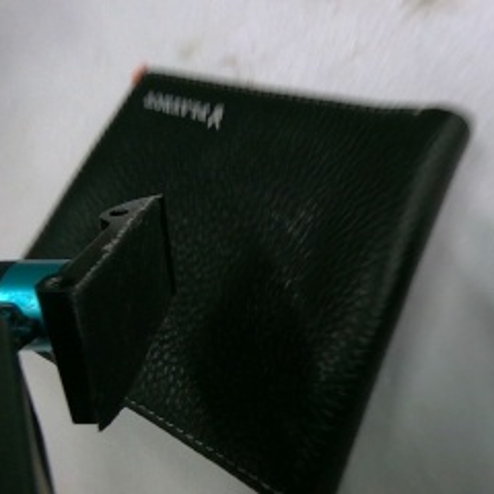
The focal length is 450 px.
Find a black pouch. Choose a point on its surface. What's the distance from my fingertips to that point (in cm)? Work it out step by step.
Where the fingertips would meet: pixel (335, 272), depth ≈ 11.2 cm
Black pouch: pixel (301, 180), depth ≈ 11.5 cm
Forward = object depth - fingertip depth = 11.5 - 11.2 = 0.3 cm
Right of the fingertips ≈ -0.8 cm
Down from the fingertips ≈ -2.4 cm
Total distance = √(forward² + right² + down²) = √(0.3² + (-0.8)² + (-2.4)²) = 2.5 cm
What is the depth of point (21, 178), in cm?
17.4
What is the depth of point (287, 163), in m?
0.119
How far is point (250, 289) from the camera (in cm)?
10.8
